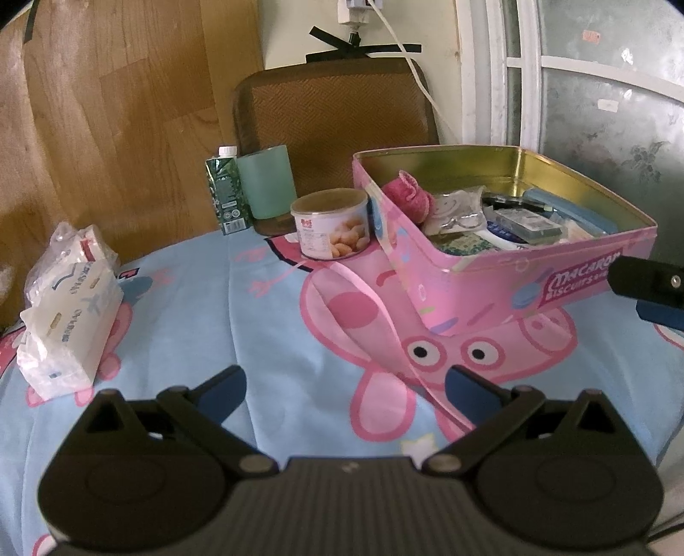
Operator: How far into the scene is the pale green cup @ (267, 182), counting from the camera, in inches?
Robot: 16.8 in
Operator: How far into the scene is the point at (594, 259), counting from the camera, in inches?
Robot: 8.4 in
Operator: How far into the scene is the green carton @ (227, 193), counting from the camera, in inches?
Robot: 16.6 in
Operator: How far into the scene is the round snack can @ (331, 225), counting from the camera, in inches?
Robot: 11.9 in
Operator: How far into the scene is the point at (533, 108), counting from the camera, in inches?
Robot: 16.4 in
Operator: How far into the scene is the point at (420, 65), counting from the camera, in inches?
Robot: 19.2 in
